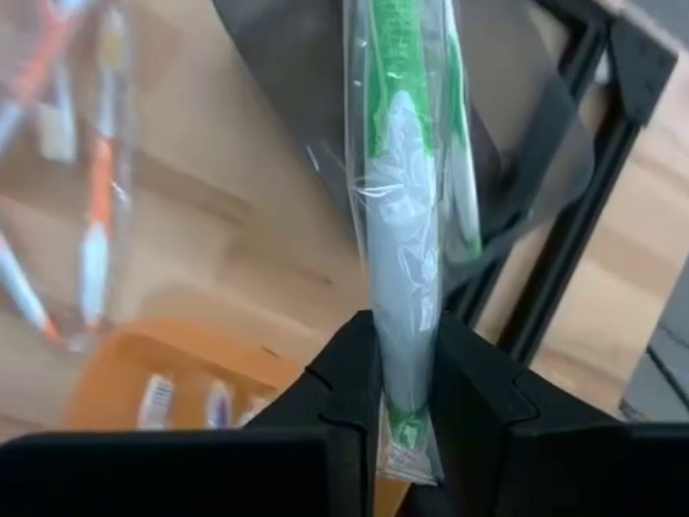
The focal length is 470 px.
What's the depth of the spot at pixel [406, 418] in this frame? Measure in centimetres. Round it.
About 10cm.
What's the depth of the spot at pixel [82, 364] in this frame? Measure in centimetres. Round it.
About 29cm.
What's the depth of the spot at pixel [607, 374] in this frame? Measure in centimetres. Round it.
About 37cm.
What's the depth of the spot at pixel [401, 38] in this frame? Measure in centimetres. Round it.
About 8cm.
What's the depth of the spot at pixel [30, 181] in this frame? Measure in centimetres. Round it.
About 27cm.
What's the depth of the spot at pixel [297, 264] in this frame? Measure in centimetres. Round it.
About 31cm.
